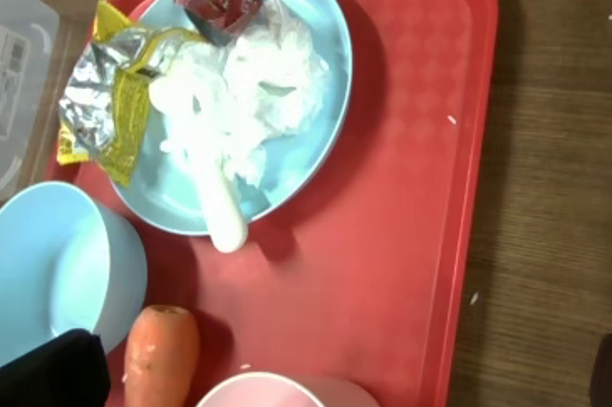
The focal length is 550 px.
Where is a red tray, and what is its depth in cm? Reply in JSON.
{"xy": [332, 300], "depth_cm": 29.6}
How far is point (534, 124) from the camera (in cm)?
28.4
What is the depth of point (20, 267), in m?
0.37
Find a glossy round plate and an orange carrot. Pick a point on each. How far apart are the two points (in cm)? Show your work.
Glossy round plate: at (160, 193), depth ≈ 35.4 cm
Orange carrot: at (165, 335), depth ≈ 28.9 cm
Offset in the image plane ≈ 7.6 cm
Depth offset = 35.4 - 28.9 = 6.5 cm
Total distance = √(offset in the image plane² + depth offset²) = √(7.6² + 6.5²) = 10.0 cm
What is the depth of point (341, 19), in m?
0.32
